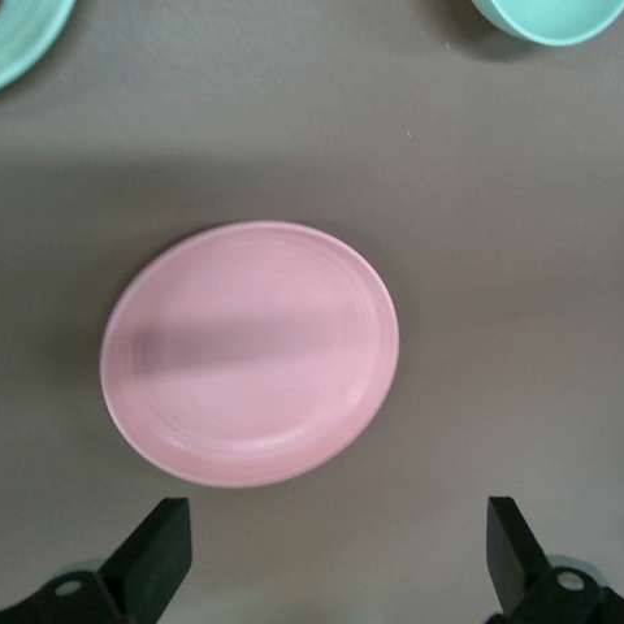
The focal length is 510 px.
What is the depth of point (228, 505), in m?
0.404
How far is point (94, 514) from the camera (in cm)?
36.1
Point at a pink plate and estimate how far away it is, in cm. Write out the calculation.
Location: (251, 345)
Opposite edges: (102, 378), (397, 329)
Size in the image = √((397 - 102)² + (378 - 329)²) = 299 px
Real size ≈ 19.6 cm
Distance = focal length × real size / size in the image = 510 × 19.6 / 299 = 33.4 cm
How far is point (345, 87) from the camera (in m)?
0.316
